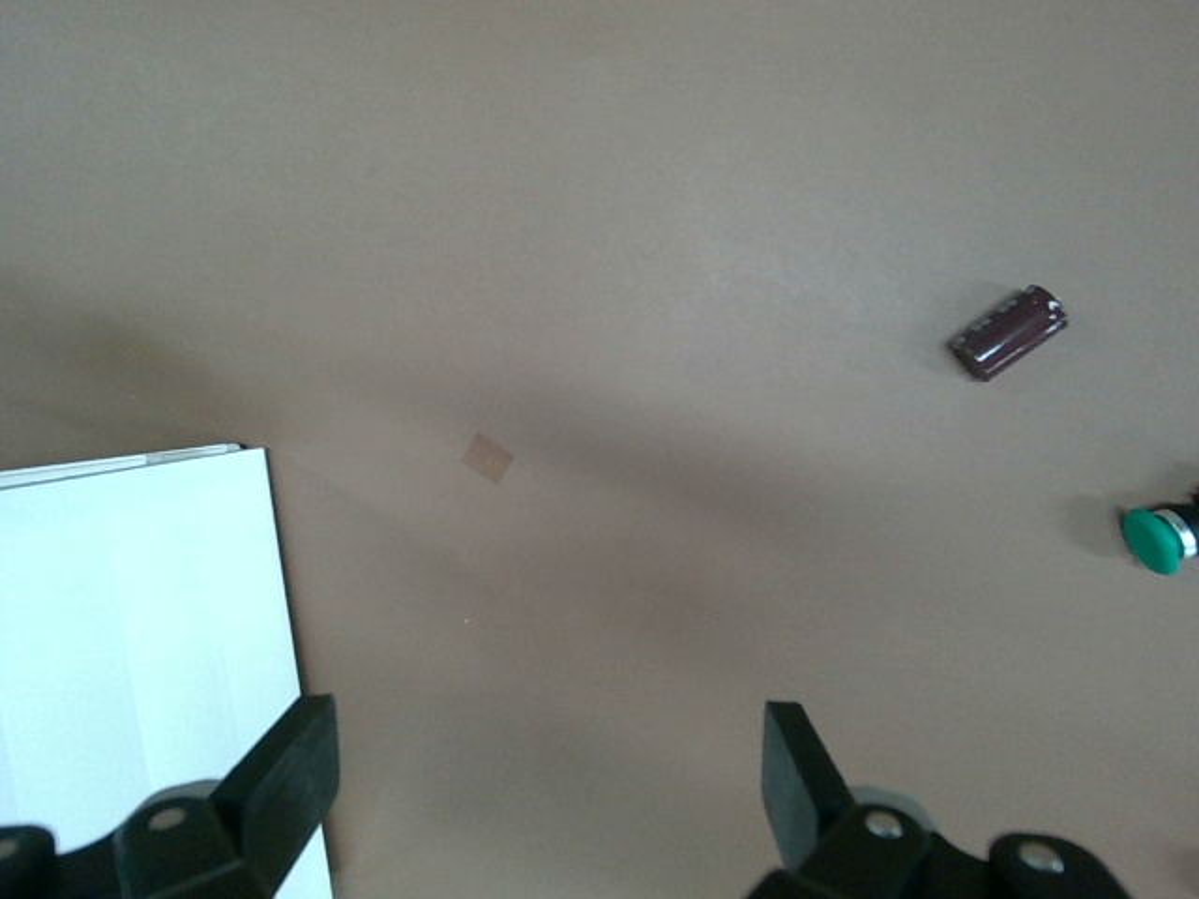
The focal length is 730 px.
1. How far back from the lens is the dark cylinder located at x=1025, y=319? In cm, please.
I'd estimate 38.9 centimeters.
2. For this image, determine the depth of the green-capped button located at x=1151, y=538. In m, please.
Estimated at 0.397 meters.
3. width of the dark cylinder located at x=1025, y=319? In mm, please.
Something like 30 millimeters.
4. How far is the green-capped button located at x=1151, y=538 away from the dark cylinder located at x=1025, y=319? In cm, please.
Roughly 14.1 centimeters.
